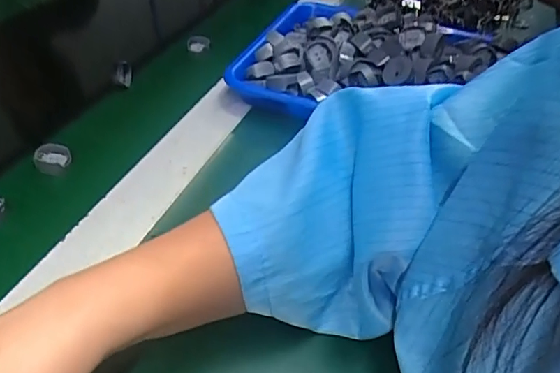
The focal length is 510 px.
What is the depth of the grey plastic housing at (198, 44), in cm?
60.5
